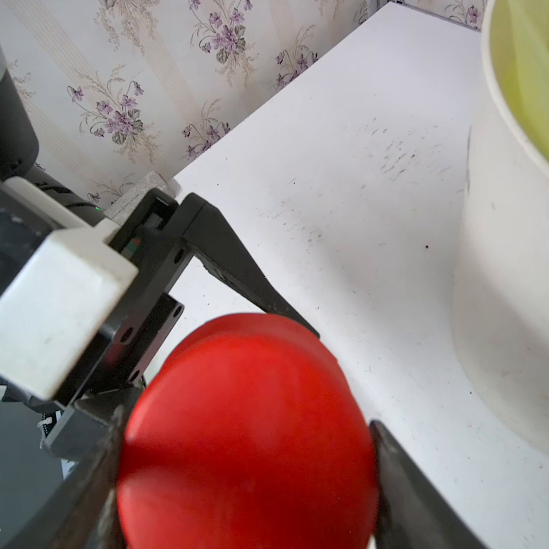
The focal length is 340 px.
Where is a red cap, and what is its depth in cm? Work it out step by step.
Pixel: (247, 466)
Endpoints: (126, 431), (368, 431)
Apparent size = 368 − 126 = 242 px
Physical size ≈ 5.9 cm
Distance = focal length × physical size / apparent size = 340 × 5.9 / 242 = 8.3 cm
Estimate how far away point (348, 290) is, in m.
0.42
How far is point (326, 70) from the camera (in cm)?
62.6
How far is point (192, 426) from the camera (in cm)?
8.0
